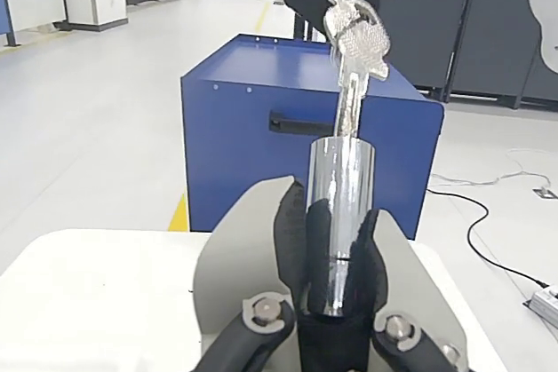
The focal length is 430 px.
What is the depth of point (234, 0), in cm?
690.9
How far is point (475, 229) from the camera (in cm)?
208.2
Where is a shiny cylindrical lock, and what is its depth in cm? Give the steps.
Location: (339, 186)
Edge pixels: (335, 316), (342, 136)
Size in the image = √((342 - 335)² + (316 - 136)²) = 180 px
Real size ≈ 4.9 cm
Depth = focal length × real size / size in the image = 430 × 4.9 / 180 = 11.7 cm
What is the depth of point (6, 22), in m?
4.209
